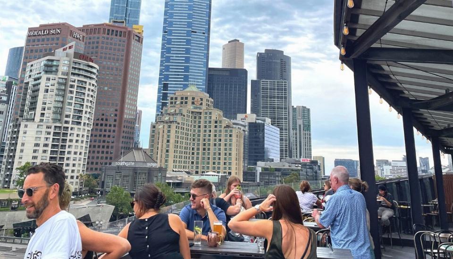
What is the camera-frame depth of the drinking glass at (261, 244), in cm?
265.1
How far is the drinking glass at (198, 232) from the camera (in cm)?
288.1
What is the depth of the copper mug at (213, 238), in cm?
278.5
